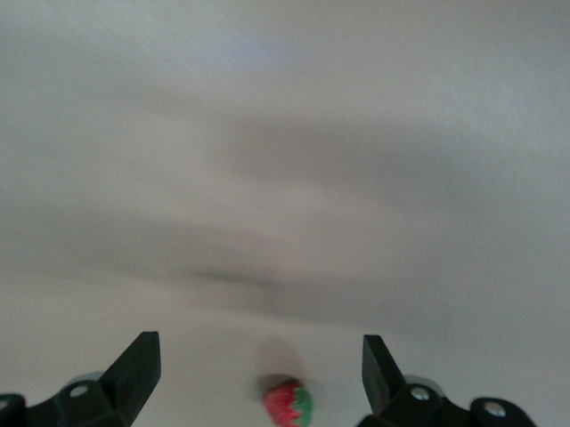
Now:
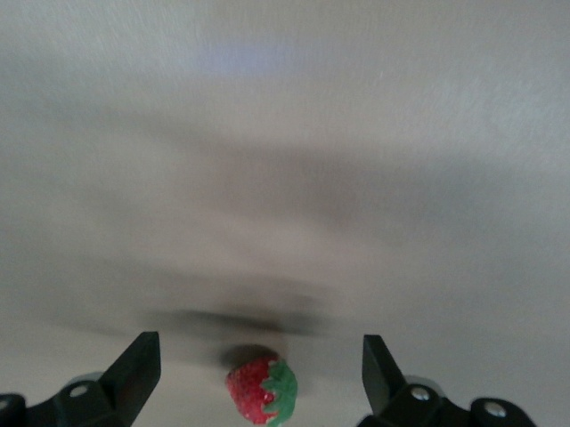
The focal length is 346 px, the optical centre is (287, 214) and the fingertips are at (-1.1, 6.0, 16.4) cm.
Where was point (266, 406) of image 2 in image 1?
[293, 420]
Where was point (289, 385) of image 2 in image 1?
[307, 405]
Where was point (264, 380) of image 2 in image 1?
[291, 403]
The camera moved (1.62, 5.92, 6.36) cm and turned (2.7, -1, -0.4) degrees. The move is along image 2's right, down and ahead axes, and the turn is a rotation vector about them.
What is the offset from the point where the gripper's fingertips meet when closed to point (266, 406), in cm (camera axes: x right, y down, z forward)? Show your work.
In image 1: (293, 420)
Lens distortion: small
With the camera's turn undone = (293, 420) rotated by (-2.7, 1, 0.4) degrees = (298, 443)
Shift in y = 443 - 406 = 37 px
Pixels from centre = 443 - 214 = 229 px
Depth = (focal length * move down - pixels from centre * move ahead) / shift = (346 * 5.92 - 229 * 6.36) / 37 = (2048.32 - 1456.44) / 37 = 591.88 / 37 = 16.0 cm
Right of the camera = (x - centre x) * depth / focal length = (266 - 287) * 16.0 / 346 = -1.0 cm
Down from the camera = (y - centre y) * depth / focal length = (406 - 214) * 16.0 / 346 = 8.9 cm
From the fingertips = (right, down, depth) - fingertips = (-1.0, 8.9, 16.0) - (-1.1, 6.0, 16.4) = (0.1, 2.9, -0.4) cm
Between the fingers? no
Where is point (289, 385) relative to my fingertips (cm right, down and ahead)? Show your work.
In image 1: (307, 405)
Lens distortion: small
With the camera's turn undone = (307, 405) rotated by (-2.7, 1, 0.4) degrees = (312, 427)
Shift in y = 427 - 385 = 42 px
Pixels from centre = 427 - 214 = 213 px
Depth = (focal length * move down - pixels from centre * move ahead) / shift = (346 * 5.92 - 213 * 6.36) / 42 = (2048.32 - 1354.68) / 42 = 693.64 / 42 = 16.5 cm
Right of the camera = (x - centre x) * depth / focal length = (289 - 287) * 16.5 / 346 = 0.1 cm
Down from the camera = (y - centre y) * depth / focal length = (385 - 214) * 16.5 / 346 = 8.2 cm
From the fingertips = (right, down, depth) - fingertips = (0.1, 8.2, 16.5) - (-1.1, 6.0, 16.4) = (1.2, 2.2, 0.1) cm
Between the fingers? no
